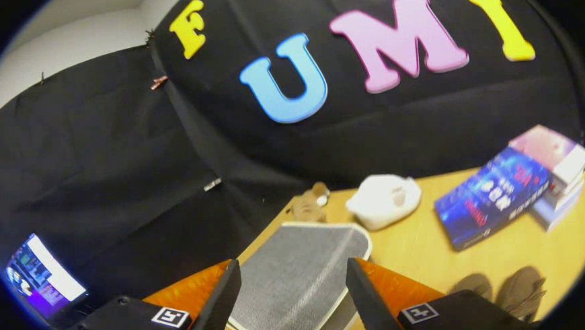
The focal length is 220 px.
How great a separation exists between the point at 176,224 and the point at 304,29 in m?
1.073

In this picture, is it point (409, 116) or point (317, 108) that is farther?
point (317, 108)

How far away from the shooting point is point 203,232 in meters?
0.984

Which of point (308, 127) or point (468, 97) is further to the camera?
point (308, 127)

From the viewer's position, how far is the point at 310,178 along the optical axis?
3.127 ft

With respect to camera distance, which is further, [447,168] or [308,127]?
[308,127]

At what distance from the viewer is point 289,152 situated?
0.930 m

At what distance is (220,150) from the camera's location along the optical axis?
1.092 metres

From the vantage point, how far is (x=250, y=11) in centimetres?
64.0

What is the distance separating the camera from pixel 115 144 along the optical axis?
0.792 m

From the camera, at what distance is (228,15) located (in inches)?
26.97

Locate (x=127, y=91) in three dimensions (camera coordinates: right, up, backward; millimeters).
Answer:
(-888, 461, -877)

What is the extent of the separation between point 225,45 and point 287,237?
2.846 feet

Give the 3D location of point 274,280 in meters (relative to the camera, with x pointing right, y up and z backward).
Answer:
(-0.031, -0.220, -0.320)

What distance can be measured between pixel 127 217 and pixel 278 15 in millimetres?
1124

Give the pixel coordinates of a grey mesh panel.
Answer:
(296, 281)

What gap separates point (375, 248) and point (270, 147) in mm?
654

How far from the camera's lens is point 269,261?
37.8 centimetres
